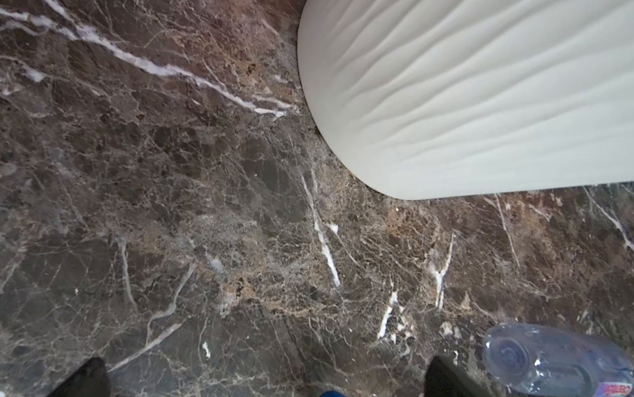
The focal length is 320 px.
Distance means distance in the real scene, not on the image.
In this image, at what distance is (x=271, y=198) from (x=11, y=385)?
17.6 centimetres

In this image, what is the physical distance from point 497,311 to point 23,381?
0.392 m

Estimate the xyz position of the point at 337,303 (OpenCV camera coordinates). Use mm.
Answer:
(13, 75, 257)

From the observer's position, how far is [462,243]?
0.349 metres

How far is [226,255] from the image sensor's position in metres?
0.212

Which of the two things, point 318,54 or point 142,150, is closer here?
point 142,150

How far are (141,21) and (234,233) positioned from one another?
14.9cm

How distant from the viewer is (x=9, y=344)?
0.142 metres

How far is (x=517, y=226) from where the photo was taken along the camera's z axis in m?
0.406

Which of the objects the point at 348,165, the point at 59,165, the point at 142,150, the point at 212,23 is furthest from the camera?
the point at 348,165

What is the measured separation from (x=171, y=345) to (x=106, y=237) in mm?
72

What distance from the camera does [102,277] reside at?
0.169 m

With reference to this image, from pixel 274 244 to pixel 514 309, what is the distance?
0.931ft

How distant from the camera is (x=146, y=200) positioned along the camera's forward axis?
7.40 inches

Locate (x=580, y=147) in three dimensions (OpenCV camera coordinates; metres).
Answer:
(0.119, -0.022, 0.171)

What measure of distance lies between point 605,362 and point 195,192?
39.4 cm

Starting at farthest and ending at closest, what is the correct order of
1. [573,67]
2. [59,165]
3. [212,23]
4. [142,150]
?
1. [212,23]
2. [142,150]
3. [59,165]
4. [573,67]

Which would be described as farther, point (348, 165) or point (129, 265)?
point (348, 165)

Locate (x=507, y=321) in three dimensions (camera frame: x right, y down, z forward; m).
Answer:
(0.188, 0.116, 0.369)

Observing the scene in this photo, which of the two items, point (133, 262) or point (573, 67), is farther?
point (133, 262)

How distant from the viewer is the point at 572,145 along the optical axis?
171 millimetres

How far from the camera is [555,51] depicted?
140 millimetres

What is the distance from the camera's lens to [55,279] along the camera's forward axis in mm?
156
